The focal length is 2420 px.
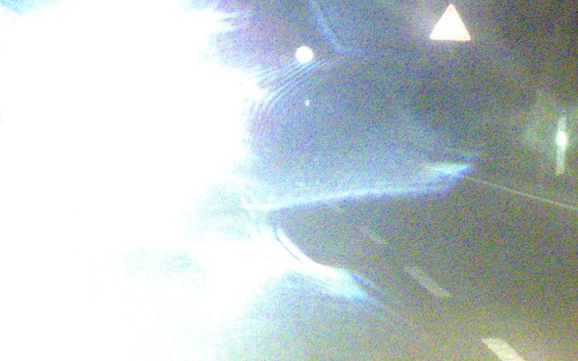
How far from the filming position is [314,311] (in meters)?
16.6

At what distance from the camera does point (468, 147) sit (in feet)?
165

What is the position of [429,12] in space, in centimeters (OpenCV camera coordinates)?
(293, -347, 5027)

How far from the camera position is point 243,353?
13724mm

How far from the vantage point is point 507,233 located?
165ft

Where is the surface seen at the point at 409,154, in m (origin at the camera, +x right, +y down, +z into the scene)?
(2.50, -0.53, 50.39)

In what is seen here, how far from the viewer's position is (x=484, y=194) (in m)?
50.3

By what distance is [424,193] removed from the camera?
5039 centimetres

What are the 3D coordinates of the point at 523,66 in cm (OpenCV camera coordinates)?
(485, -235, 5016)

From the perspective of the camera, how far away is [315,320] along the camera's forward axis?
1623 cm

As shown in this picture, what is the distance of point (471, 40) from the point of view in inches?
1979

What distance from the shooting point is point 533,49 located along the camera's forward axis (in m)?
50.2
